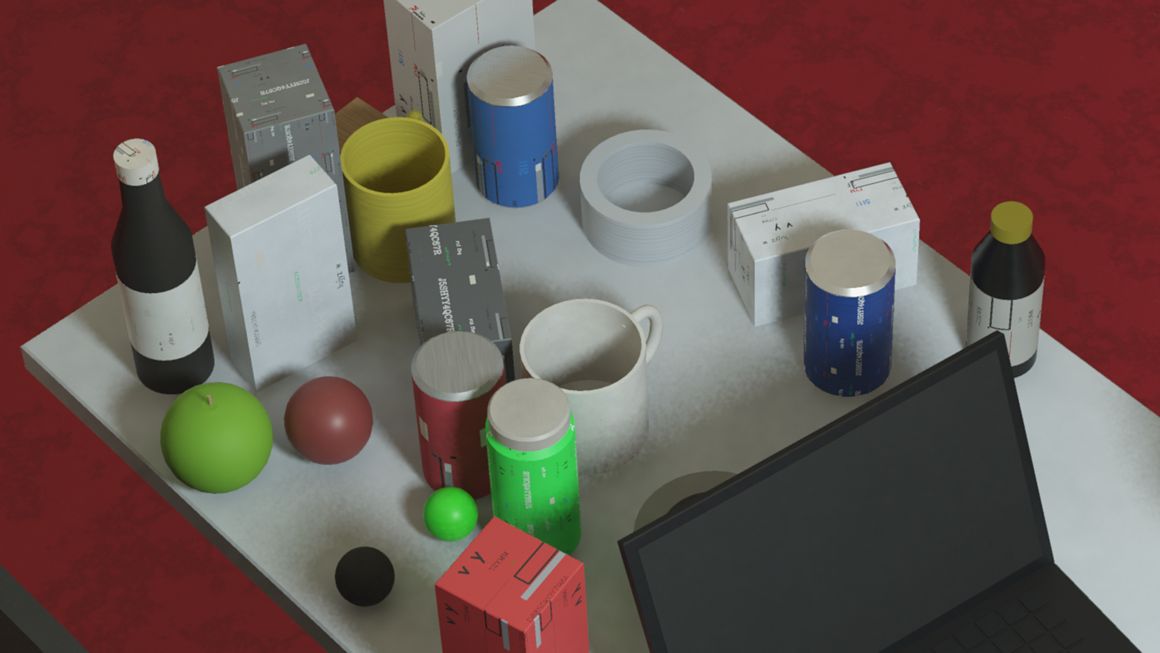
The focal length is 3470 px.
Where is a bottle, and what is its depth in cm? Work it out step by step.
Location: (1007, 285)
Edges: (970, 285), (1042, 291)
Size in pixels = sqrt((1042 - 970)**2 + (291 - 285)**2) = 72 px
True size ~ 5.3 cm
Depth = focal length * true size / size in pixels = 3470 * 5.3 / 72 = 255.4 cm
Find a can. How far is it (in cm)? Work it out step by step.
Location: (848, 312)
Edges: (805, 312), (893, 314)
Size in pixels = sqrt((893 - 805)**2 + (314 - 312)**2) = 88 px
True size ~ 6.5 cm
Depth = focal length * true size / size in pixels = 3470 * 6.5 / 88 = 256.3 cm
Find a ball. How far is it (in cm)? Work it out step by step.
Location: (450, 514)
Edges: (422, 514), (477, 514)
Size in pixels = 477 - 422 = 55 px
True size ~ 3.9 cm
Depth = focal length * true size / size in pixels = 3470 * 3.9 / 55 = 246.1 cm
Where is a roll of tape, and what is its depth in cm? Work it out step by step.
Location: (646, 229)
Edges: (645, 129), (645, 266)
Size in pixels = 266 - 129 = 137 px
True size ~ 11.3 cm
Depth = focal length * true size / size in pixels = 3470 * 11.3 / 137 = 286.2 cm
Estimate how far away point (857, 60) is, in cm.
406.1
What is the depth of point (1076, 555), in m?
2.496
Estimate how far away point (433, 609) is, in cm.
248.7
